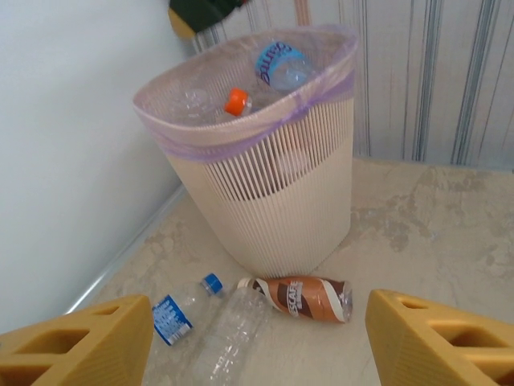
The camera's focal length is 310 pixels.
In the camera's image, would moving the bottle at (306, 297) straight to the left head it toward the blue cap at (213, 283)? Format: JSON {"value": "yes"}
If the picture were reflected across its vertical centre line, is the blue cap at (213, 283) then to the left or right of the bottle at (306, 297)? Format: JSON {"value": "right"}
